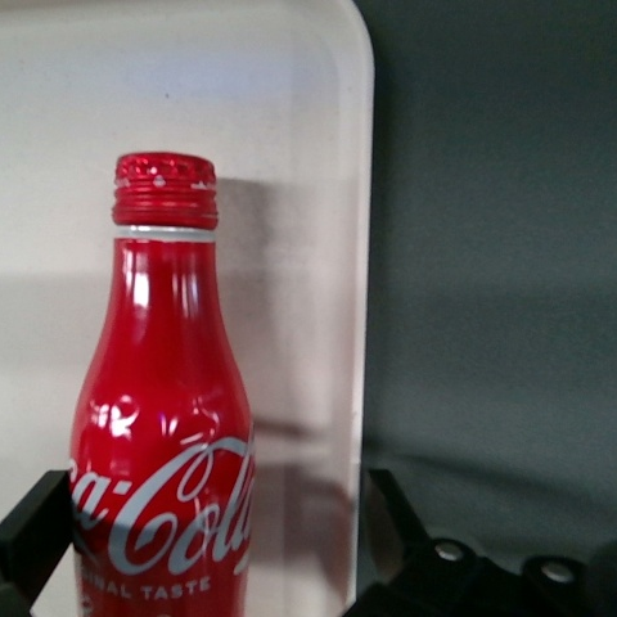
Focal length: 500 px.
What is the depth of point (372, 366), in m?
0.172
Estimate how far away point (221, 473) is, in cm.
12.8
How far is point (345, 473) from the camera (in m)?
0.175
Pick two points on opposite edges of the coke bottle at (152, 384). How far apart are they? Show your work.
Actual size ≈ 4.3 cm
Edges: (84, 384), (242, 384)
Size in pixels = 242 − 84 = 158 px
